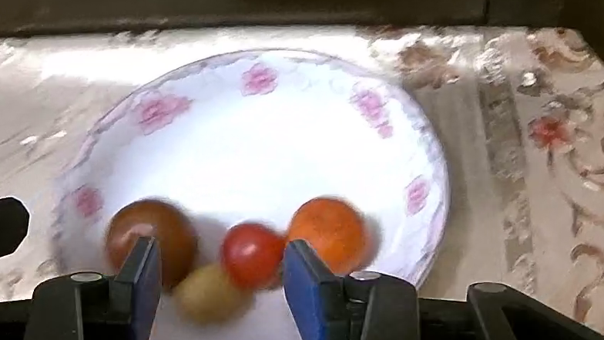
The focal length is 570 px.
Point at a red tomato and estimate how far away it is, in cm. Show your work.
Location: (250, 253)
Edges: (244, 289), (258, 224)
Span in pixels = √((258 - 244)² + (289 - 224)²) = 66 px
True span ≈ 2.8 cm
Depth = focal length × true span / span in pixels = 570 × 2.8 / 66 = 24.2 cm
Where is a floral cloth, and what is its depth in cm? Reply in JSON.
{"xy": [550, 197], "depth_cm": 24.2}
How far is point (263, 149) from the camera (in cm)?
29.5
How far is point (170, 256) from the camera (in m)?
0.228
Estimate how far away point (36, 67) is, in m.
0.387
